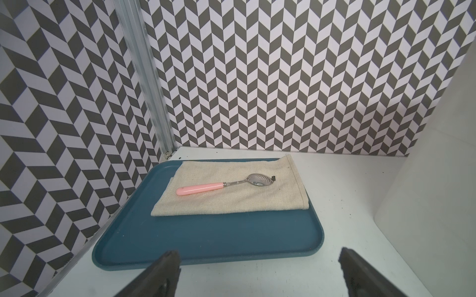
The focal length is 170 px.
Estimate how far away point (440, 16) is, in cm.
34.3
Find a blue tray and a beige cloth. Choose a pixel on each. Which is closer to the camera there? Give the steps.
Blue tray: at (210, 238), depth ≈ 24.5 cm
Beige cloth: at (281, 196), depth ≈ 29.4 cm
Comparison: 24.5 < 29.4
Closer: blue tray
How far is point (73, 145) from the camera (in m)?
0.269
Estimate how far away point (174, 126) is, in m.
0.492
